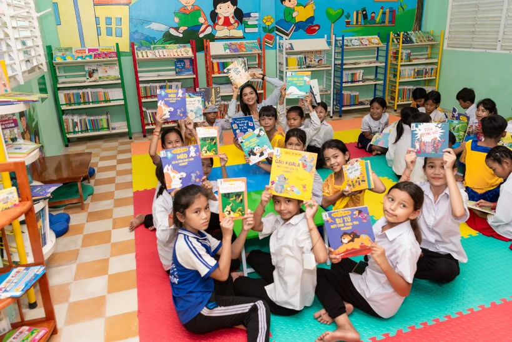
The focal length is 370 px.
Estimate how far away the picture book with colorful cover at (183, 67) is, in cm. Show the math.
Edge pixels: (174, 66), (193, 66)
Actual span: about 32.7 cm
Span in pixels = 193 - 174 = 19 px
Depth = focal length * actual span / span in pixels = 370 * 32.7 / 19 = 636.8 cm
